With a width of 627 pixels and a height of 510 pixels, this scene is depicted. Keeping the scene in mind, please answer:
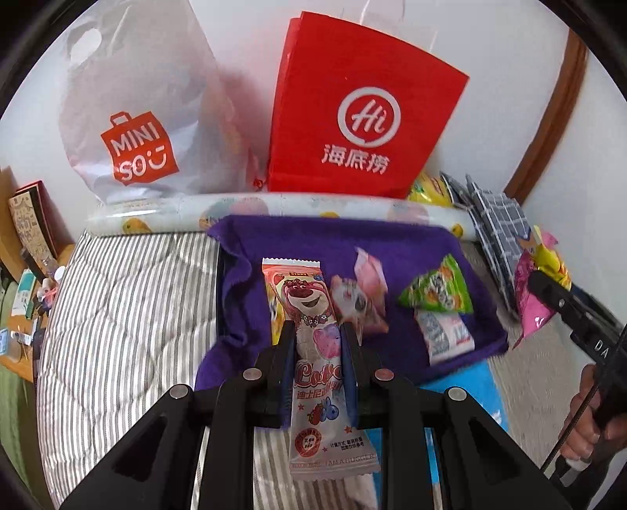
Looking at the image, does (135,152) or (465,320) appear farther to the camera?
(465,320)

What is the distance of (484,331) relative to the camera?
0.257 m

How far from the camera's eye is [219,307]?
188 mm

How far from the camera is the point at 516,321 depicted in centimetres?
31.2

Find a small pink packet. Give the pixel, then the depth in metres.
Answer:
(363, 298), 0.191 metres

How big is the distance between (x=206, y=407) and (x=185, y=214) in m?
0.240

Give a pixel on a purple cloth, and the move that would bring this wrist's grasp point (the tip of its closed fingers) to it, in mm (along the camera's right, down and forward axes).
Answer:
(412, 243), offset (140, -69, 209)

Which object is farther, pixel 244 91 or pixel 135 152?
pixel 244 91

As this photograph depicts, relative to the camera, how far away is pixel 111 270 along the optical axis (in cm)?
20.9

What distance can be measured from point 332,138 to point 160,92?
212 mm

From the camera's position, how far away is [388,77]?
0.211 m

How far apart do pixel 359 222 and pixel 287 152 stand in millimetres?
131

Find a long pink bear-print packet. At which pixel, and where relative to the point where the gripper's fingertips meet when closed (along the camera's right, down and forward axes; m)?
[314, 349], offset (-0.002, 0.001, -0.030)

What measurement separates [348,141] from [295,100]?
90 millimetres

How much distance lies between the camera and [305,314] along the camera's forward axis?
109 millimetres

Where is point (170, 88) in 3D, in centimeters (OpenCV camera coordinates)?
(-13.8, -16.7, 14.6)

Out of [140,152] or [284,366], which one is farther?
[140,152]

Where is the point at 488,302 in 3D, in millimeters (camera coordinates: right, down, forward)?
(231, 48, 265)

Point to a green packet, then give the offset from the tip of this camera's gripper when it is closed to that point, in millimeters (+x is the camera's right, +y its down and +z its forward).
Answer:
(437, 290), offset (132, -8, 113)

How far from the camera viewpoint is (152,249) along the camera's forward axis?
244 millimetres

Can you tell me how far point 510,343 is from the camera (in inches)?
10.98
